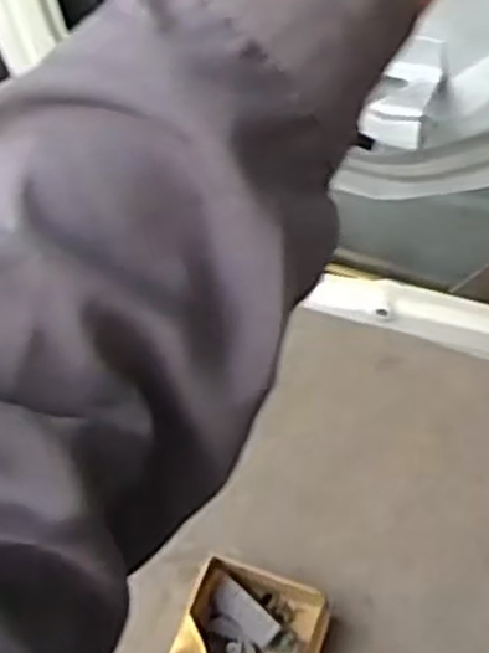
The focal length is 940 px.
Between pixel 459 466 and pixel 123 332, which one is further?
pixel 459 466

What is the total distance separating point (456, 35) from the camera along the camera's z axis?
1.540 ft

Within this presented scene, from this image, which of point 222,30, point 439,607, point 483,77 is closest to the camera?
point 222,30

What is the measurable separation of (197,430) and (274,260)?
0.055 meters

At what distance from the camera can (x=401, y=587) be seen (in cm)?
155.5

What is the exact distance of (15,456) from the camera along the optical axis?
215mm

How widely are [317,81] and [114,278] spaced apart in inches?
2.90

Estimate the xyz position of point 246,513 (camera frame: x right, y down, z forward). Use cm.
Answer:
(0.4, 30.8, 161.2)

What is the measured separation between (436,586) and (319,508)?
0.223 metres

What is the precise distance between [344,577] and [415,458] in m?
0.231

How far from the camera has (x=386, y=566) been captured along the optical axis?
1571 millimetres

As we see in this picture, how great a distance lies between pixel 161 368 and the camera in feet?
0.818

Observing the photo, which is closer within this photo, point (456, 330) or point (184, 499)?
point (184, 499)

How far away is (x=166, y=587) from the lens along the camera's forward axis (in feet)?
5.133

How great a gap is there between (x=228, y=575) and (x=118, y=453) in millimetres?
1331

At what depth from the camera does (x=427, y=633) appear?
1520 mm

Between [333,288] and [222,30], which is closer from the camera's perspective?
[222,30]

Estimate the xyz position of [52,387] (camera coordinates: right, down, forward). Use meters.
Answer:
(-0.047, 0.015, 0.236)

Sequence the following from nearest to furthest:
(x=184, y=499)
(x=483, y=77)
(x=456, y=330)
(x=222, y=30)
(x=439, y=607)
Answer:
(x=222, y=30) → (x=184, y=499) → (x=483, y=77) → (x=456, y=330) → (x=439, y=607)

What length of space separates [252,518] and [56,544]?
55.46 inches

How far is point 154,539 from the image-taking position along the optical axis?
0.293m

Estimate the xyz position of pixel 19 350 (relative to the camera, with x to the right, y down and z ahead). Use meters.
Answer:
(-0.055, 0.006, 0.233)

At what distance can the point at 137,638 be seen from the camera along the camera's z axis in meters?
1.511
